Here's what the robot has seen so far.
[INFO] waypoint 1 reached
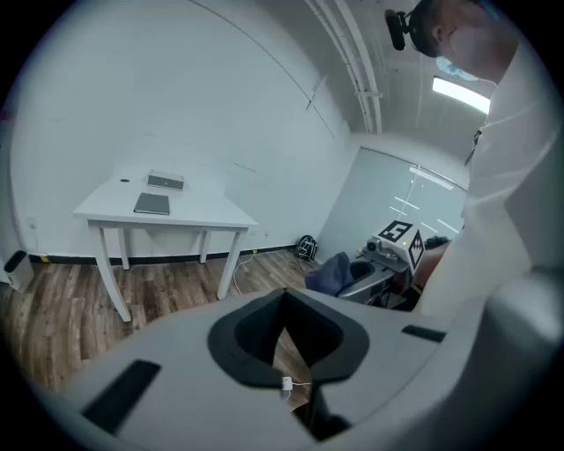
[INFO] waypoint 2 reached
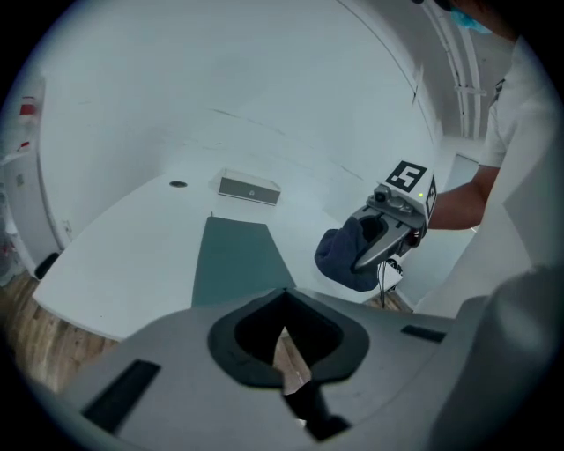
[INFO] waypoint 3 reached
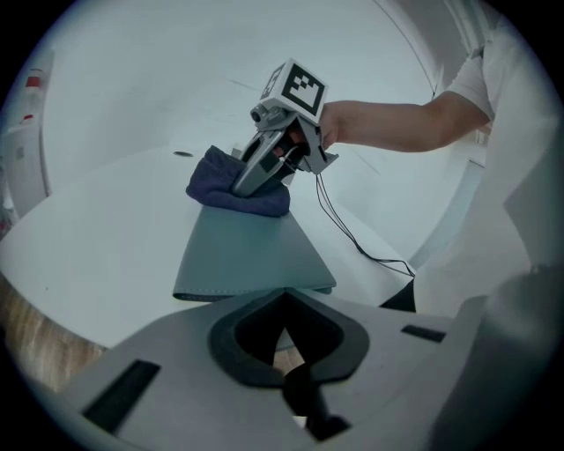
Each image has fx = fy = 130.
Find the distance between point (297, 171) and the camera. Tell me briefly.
Approximately 60 cm.
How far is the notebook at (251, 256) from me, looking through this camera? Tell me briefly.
I'd estimate 13 cm.
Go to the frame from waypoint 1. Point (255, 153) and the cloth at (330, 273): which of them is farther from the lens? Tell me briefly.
Probably point (255, 153).
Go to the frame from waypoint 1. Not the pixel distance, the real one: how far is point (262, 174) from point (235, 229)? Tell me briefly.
Best guess: 82 cm.
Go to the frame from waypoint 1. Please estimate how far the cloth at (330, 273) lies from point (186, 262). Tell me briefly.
Somewhere around 141 cm.
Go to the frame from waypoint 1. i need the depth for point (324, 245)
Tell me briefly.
253 cm from the camera.
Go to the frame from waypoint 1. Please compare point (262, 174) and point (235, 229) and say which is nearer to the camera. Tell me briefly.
Point (235, 229) is the nearer one.
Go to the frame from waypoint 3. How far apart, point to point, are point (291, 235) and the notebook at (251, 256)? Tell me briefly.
About 7 cm.
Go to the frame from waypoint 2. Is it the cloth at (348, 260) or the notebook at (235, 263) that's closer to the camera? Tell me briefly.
The cloth is in front.
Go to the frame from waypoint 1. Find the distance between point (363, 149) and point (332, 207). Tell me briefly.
Just about 125 cm.
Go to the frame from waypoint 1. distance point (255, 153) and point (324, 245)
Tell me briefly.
Approximately 206 cm.
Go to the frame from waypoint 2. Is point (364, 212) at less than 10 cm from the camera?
no
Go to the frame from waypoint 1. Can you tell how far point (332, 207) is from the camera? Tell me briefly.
Roughly 247 cm from the viewpoint.
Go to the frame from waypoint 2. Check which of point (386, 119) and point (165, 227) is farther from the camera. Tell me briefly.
Point (386, 119) is farther.
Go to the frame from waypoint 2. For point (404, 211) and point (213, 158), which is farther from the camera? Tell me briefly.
Point (213, 158) sits farther back.
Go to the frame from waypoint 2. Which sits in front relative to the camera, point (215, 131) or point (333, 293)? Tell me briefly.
Point (333, 293), by the look of it.
